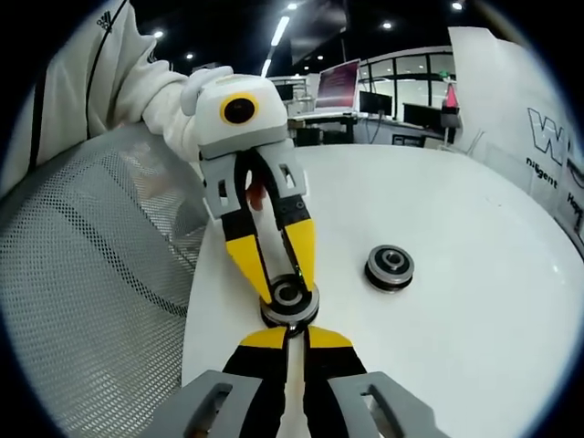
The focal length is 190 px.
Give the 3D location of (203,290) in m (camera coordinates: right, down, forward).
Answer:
(-0.082, 0.053, 0.154)

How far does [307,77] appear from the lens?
3795 millimetres

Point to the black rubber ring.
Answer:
[271,314]

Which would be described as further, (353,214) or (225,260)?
(353,214)

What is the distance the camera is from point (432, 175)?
0.364 meters

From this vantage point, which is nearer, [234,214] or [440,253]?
[234,214]

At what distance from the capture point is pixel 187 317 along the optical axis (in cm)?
13.1

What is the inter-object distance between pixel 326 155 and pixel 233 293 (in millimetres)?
445

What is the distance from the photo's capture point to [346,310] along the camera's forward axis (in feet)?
0.436

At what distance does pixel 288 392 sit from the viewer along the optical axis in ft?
0.285

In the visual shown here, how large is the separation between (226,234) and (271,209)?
0.138 metres

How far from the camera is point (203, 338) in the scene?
0.383 feet

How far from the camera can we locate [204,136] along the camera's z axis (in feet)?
0.383

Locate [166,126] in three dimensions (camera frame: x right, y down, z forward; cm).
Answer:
(-18.0, -14.9, 19.8)

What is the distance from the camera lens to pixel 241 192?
0.148 meters

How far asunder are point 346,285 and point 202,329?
12.2 centimetres

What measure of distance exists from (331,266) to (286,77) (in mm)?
5390

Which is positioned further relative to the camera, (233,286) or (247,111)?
(233,286)
